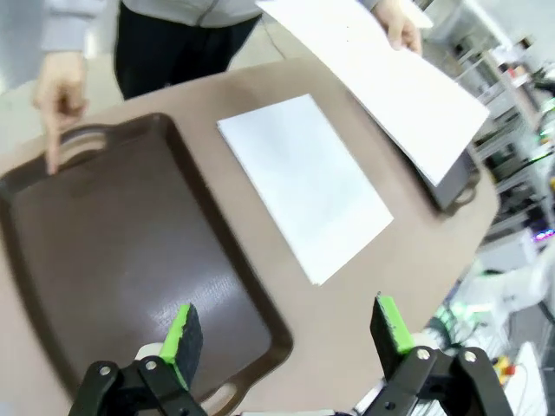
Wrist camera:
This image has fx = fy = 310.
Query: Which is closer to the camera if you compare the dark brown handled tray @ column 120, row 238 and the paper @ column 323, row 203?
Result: the dark brown handled tray
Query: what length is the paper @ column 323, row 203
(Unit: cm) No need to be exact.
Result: 30 cm
